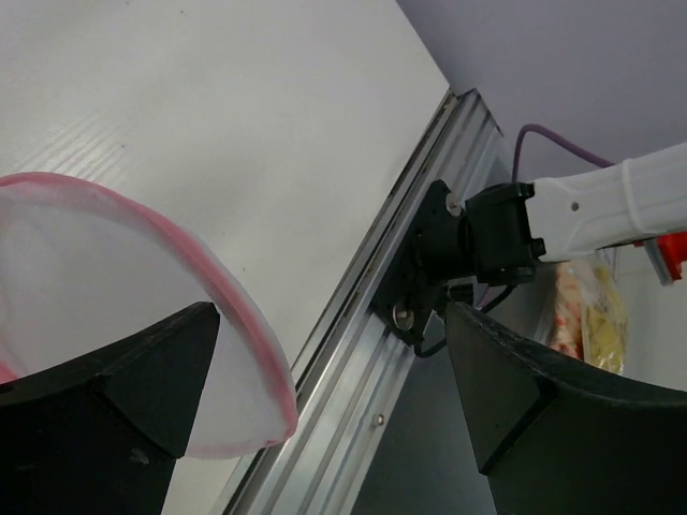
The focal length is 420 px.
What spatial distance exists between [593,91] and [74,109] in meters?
0.586

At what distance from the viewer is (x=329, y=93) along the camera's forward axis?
1.346 ft

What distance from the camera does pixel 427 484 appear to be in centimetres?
41.1

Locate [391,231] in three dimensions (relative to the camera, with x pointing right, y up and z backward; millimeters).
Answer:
(46, 33, -434)

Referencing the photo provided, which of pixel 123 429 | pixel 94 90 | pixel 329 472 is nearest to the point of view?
pixel 123 429

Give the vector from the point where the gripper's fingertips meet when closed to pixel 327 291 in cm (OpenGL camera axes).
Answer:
(-1.0, -0.8, -21.8)

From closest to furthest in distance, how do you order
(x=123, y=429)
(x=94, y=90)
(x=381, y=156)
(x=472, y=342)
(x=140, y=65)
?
(x=123, y=429) → (x=472, y=342) → (x=94, y=90) → (x=140, y=65) → (x=381, y=156)

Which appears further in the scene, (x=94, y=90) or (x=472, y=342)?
(x=94, y=90)

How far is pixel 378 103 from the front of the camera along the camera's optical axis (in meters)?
0.461

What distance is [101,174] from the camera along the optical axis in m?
0.260

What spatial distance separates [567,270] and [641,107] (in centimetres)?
23.6

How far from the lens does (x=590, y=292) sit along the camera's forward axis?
63.6cm

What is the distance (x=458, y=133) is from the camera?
0.567 metres

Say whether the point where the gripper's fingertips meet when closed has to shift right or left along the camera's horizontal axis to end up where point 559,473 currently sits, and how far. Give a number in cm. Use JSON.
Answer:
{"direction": "right", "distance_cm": 4.3}

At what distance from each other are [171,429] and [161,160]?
0.739 ft

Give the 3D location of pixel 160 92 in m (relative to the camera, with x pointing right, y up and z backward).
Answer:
(-0.132, 0.121, -0.295)

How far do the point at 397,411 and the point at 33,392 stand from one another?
0.365 meters

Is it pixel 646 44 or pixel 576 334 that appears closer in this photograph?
pixel 646 44

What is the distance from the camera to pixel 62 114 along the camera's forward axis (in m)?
0.251

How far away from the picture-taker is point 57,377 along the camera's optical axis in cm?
8.2

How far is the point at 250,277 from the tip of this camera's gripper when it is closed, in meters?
0.182

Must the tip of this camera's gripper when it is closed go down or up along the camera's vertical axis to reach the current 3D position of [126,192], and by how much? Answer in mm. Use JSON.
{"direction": "up", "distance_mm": 62}

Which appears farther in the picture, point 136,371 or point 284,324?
point 284,324

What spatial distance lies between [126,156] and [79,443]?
24.2cm

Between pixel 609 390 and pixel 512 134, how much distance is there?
651mm

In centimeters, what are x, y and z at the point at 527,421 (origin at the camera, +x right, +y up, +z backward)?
(3.7, -3.2, -8.5)

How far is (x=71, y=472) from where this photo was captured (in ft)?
0.238
